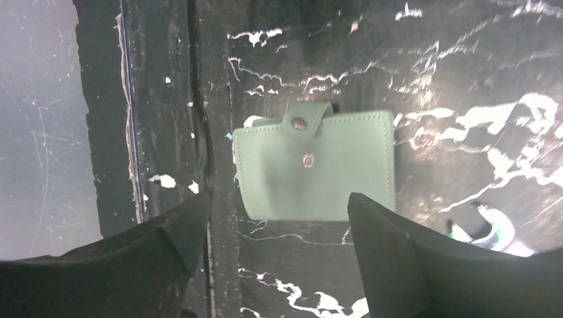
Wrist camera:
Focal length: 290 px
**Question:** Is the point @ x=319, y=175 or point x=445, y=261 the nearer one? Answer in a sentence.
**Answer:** I'd say point x=445, y=261.

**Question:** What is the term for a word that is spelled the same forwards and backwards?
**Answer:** Such a word is called a palindrome.

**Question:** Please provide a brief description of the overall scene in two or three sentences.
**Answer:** A small rectangular wallet-like item with a strap and metal snaps lies on a dark surface with a white-veined, marble-like pattern. Two dark gripper fingers extend into view from the bottom edge. A plain panel is visible along the left side, and part of a curved object appears at the right.

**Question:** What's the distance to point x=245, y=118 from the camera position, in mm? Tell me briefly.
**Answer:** About 231 mm from the camera.

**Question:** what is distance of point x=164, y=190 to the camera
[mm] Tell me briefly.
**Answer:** Estimated at 268 mm.

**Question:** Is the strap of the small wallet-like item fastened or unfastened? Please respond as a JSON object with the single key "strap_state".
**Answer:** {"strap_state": "unfastened"}

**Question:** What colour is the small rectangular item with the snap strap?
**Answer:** The item is pale green.

